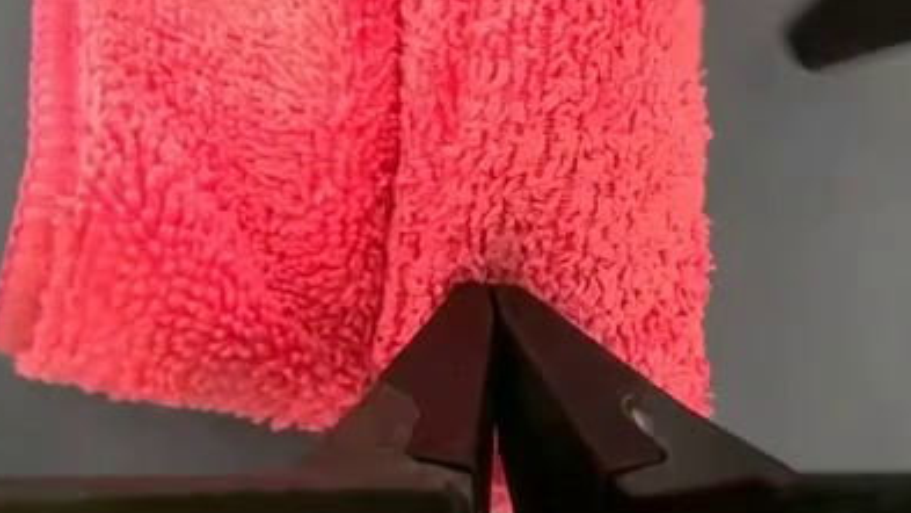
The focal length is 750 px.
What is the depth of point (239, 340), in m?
0.10
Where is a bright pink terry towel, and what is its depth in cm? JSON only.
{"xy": [369, 103], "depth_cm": 10.8}
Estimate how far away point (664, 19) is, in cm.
11.4
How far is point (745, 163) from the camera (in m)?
0.16
